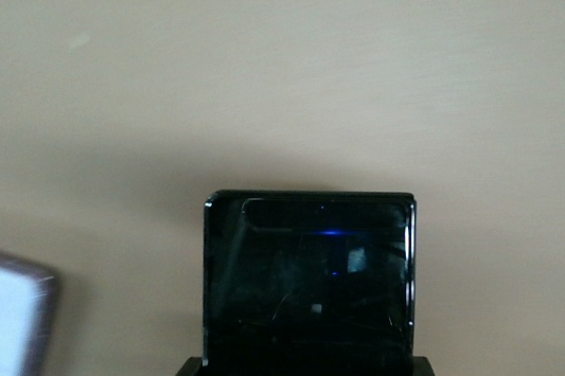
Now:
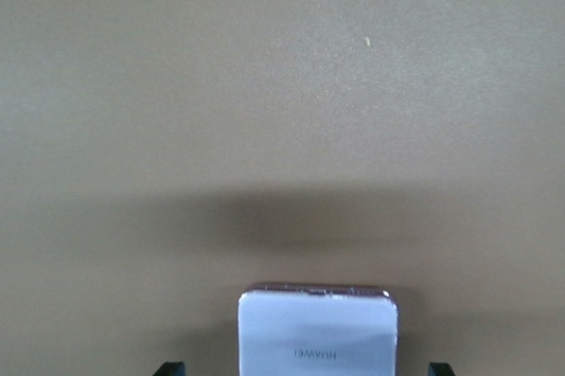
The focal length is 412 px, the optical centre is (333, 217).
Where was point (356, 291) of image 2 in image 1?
[10, 265]
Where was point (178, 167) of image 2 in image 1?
out of view
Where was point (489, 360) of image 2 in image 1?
[131, 359]
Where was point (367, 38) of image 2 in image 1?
[66, 43]
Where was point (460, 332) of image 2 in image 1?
[110, 327]
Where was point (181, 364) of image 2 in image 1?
on the gripper
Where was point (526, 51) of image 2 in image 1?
[208, 102]
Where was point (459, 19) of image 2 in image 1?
[153, 54]
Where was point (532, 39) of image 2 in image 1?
[215, 93]
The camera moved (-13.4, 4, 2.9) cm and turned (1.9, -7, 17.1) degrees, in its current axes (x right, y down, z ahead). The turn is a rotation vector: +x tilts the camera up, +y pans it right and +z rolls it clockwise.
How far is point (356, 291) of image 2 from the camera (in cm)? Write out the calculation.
Same point in image 1: (10, 265)
Lens distortion: small
With the camera's turn undone = (10, 265) rotated by (-1.9, 7, -17.1) degrees = (109, 354)
Shift in x = 109 - 356 = -247 px
Pixels from centre = 109 - 333 = -224 px
Depth = (focal length * move right - pixels from centre * move ahead) / shift = (412 * (-13.4) - (-224) * 2.9) / (-247) = (-5520.8 - (-649.6)) / (-247) = -4871.2 / (-247) = 19.7 cm
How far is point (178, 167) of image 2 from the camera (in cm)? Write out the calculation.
Same point in image 1: out of view, so can't triangulate
Estimated depth ≈ 19.2 cm
